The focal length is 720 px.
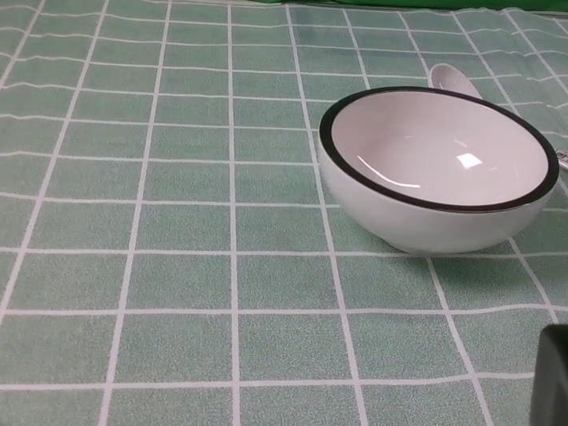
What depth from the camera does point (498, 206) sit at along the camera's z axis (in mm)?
301

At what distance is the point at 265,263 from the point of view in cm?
34.0

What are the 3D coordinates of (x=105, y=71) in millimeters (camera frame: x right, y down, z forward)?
(-118, -94, 482)

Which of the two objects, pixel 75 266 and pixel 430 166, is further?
pixel 430 166

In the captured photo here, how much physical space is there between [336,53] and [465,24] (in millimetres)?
136

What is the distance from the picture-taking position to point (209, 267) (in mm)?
335

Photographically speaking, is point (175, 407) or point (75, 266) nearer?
point (175, 407)

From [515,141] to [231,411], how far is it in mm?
196

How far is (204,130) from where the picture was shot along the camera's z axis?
433 mm

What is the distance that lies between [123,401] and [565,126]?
34.2cm

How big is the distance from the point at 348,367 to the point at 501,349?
68 mm

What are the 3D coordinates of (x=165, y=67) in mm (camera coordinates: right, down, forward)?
(-80, -99, 494)

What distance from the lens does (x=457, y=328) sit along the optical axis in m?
0.315

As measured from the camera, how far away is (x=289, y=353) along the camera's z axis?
0.972 ft

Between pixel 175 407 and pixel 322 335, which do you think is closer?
pixel 175 407

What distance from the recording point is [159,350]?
0.962 ft

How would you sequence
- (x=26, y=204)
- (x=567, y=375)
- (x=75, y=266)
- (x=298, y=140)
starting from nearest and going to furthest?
(x=567, y=375) → (x=75, y=266) → (x=26, y=204) → (x=298, y=140)

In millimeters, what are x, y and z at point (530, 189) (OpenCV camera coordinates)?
(114, -11, 330)

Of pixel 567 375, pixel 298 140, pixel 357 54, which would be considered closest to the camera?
pixel 567 375

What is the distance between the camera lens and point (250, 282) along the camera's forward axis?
0.329 meters

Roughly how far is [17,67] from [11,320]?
0.759 ft

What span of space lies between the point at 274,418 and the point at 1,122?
25.2 centimetres

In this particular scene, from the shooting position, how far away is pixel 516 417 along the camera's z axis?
279 millimetres
